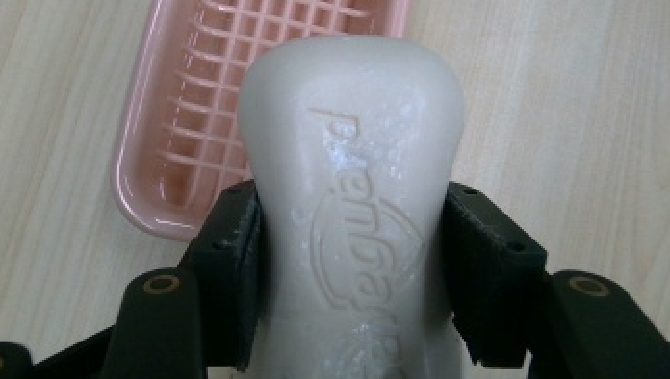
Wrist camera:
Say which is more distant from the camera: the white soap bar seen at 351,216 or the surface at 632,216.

the surface at 632,216

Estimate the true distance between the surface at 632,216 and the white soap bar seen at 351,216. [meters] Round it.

0.16m

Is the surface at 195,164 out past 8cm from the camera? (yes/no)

yes

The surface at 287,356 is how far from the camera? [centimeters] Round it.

7cm

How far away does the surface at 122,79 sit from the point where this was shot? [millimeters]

163mm

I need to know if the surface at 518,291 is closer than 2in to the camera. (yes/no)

no

